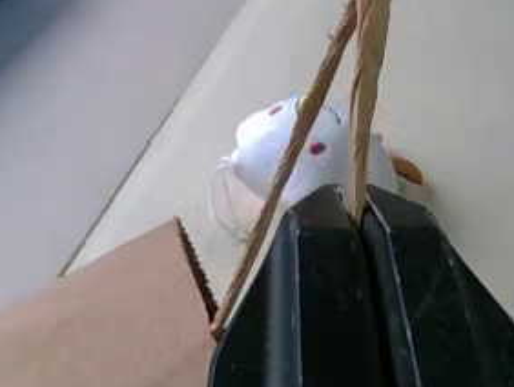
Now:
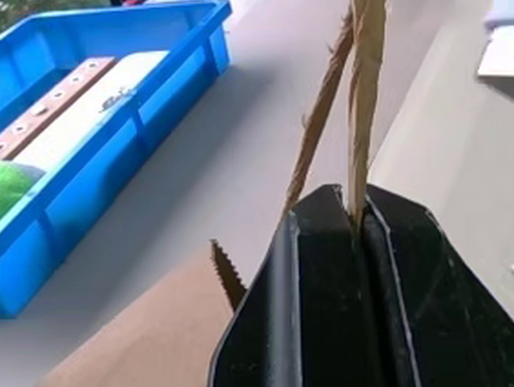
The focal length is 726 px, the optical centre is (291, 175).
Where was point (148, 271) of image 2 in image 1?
out of view
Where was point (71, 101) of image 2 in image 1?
out of view
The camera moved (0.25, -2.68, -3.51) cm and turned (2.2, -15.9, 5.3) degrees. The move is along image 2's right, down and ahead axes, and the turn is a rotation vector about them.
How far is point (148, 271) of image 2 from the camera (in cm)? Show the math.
Match in image 1: out of view, so can't triangulate
Estimated depth ≈ 43.1 cm
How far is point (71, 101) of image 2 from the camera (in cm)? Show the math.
Match in image 1: out of view, so can't triangulate
Estimated depth ≈ 58.9 cm
